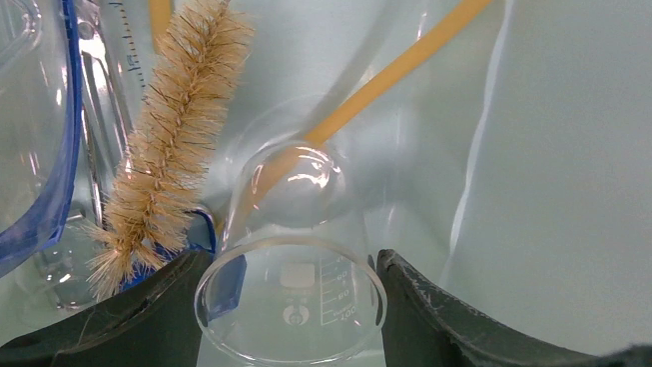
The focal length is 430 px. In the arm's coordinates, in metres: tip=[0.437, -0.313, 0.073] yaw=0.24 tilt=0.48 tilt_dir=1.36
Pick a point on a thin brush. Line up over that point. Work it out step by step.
Thin brush: at (131, 229)
Spot straight below the gripper: (273, 199)
Offset right in the picture ≈ -0.053 m
Offset up in the picture ≈ 0.012 m (as if seen from straight overhead; perspective puts the point's pixel below the landing spot)
Picture right, in the arm's axes = (cos(yaw), sin(yaw)) = (cos(0.24), sin(0.24)) = (0.971, 0.238)
Picture up, in the arm's axes = (-sin(yaw), cos(yaw)) = (-0.238, 0.971)
Move = offset right * picture right + offset up * picture up = -0.053 * (0.971, 0.238) + 0.012 * (-0.238, 0.971) = (-0.054, -0.001) m
Goal = tip + move = (0.437, -0.313) + (-0.054, -0.001) = (0.383, -0.314) m
Distance to move = sqrt((-0.054)^2 + (-0.001)^2) = 0.054 m
Lined up before the move (within 0.02 m)? 0.054 >= 0.02, so no
